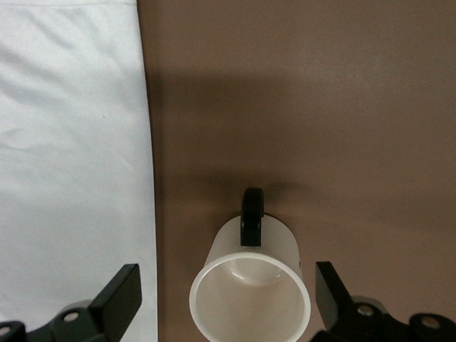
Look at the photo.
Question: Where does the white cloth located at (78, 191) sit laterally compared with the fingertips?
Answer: left by 16.8 cm

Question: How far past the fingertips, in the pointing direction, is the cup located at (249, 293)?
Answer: approximately 13.5 cm

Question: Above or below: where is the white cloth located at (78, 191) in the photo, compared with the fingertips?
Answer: above

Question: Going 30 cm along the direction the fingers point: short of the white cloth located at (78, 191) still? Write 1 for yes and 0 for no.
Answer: 0

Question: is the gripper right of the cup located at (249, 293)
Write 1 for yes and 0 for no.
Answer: 0

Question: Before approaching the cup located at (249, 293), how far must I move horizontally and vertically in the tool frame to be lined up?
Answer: right by 1.3 cm / down by 9.8 cm

